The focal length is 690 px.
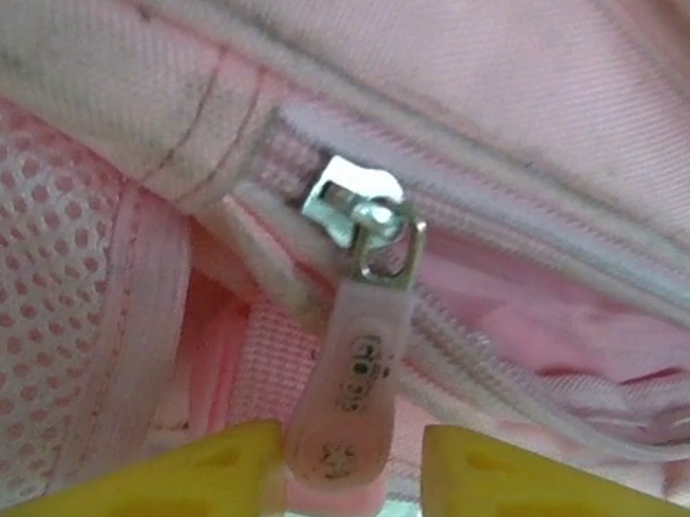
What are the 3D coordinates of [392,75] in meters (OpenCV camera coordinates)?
(0.006, -0.024, 0.087)

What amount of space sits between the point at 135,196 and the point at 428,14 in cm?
4.6

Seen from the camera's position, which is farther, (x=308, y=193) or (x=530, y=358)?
(x=530, y=358)

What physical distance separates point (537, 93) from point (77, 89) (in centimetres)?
6.0

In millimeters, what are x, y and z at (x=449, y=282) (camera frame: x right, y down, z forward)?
(16, 3, 106)

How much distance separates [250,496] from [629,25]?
0.262ft

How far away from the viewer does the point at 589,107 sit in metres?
0.10

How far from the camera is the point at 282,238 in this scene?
0.307 ft

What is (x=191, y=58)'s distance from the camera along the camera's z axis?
80 mm

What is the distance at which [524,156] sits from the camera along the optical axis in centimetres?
9.7

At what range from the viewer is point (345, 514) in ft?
0.31

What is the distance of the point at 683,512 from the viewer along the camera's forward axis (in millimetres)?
70

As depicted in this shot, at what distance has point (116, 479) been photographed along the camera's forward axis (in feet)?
0.25

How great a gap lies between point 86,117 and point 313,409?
0.05 meters

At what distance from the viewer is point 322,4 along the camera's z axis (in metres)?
0.08

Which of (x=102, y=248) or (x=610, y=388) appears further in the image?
(x=610, y=388)

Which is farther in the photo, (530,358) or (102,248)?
(530,358)

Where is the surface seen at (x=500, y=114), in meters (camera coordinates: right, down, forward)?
(0.021, -0.020, 0.093)

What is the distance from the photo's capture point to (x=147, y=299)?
0.316 feet

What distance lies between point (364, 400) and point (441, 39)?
0.157 ft
